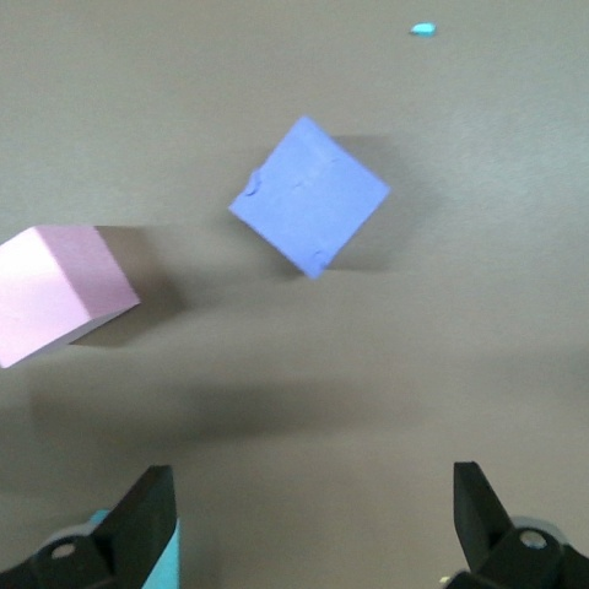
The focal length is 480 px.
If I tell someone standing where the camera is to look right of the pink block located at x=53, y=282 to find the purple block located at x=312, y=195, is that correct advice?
Yes.
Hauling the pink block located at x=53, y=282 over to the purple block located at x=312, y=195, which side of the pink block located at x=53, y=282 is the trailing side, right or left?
Left.
